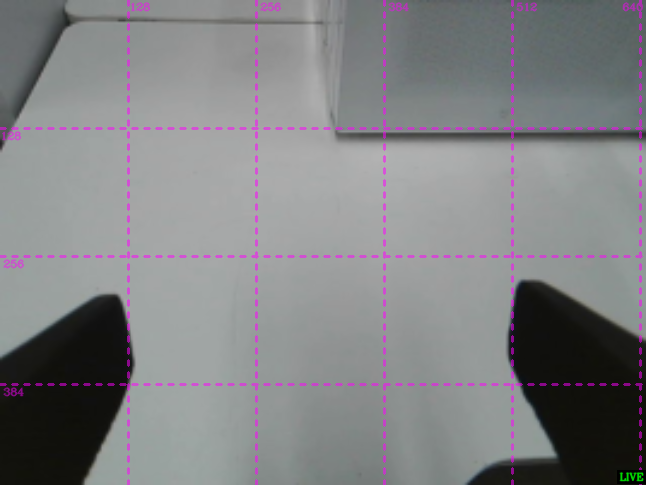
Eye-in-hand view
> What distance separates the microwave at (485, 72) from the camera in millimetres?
Looks like 479 millimetres.
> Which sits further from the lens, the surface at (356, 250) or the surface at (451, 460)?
The farther one is the surface at (356, 250).
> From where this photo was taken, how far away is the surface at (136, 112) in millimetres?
I'd estimate 561 millimetres.
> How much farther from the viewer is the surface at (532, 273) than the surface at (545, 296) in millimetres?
318 millimetres farther.
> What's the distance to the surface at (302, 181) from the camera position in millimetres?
I'd say 496 millimetres.
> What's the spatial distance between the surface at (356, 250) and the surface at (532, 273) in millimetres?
Looks like 151 millimetres.
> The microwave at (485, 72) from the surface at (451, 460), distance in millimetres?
It's about 342 millimetres.
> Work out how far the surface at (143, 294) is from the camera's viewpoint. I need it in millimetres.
Depth: 406 millimetres.
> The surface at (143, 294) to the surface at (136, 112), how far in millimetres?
Looks like 247 millimetres.
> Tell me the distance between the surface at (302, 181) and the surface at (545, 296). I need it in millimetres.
roughly 396 millimetres
